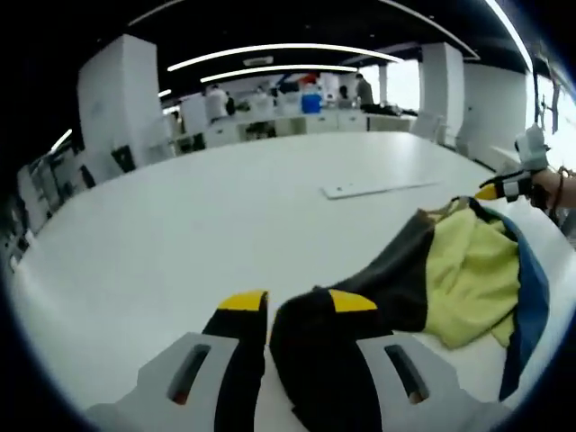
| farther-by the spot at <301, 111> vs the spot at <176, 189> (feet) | 5.6 |
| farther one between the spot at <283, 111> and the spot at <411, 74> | spot at <411, 74> |
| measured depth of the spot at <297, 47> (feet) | 12.0 |
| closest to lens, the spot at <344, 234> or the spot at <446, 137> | spot at <344, 234> |
